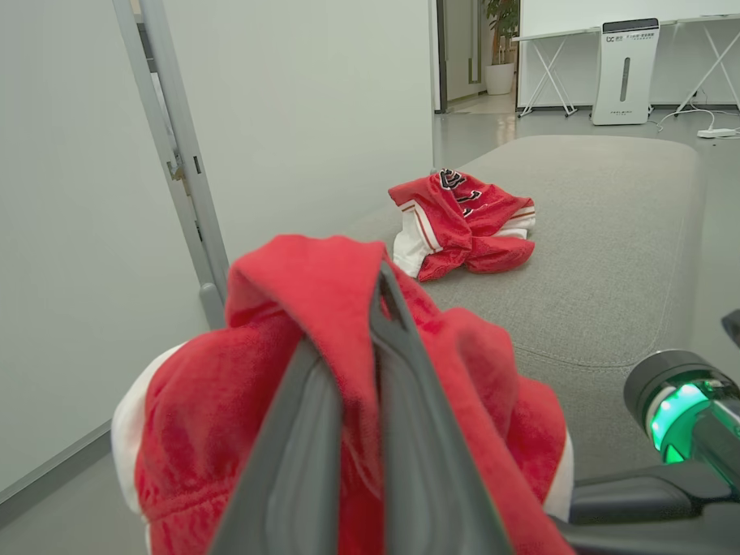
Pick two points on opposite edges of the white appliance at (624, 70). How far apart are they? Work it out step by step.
Real span ≈ 31.3 cm
Opposite edges: (600, 68), (651, 74)
Apparent span = √((651 − 600)² + (74 − 68)²) = 51 px
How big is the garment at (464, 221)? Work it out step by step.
Real span ≈ 18.5 cm
Opposite edges: (402, 229), (534, 213)
Apparent span = √((534 − 402)² + (229 − 213)²) = 133 px
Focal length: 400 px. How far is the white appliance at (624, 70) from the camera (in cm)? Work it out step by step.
Depth = focal length × real span / apparent span = 400 × 31.3 / 51 = 245.5 cm
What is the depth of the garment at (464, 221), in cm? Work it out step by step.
Depth = focal length × real span / apparent span = 400 × 18.5 / 133 = 55.6 cm
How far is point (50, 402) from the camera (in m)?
0.643
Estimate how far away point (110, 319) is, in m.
0.699
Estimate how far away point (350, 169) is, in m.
1.122
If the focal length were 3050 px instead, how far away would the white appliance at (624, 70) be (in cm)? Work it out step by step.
Depth = focal length × real span / apparent span = 3050 × 31.3 / 51 = 1871.9 cm
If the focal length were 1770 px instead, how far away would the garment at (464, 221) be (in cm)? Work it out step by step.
Depth = focal length × real span / apparent span = 1770 × 18.5 / 133 = 246.2 cm
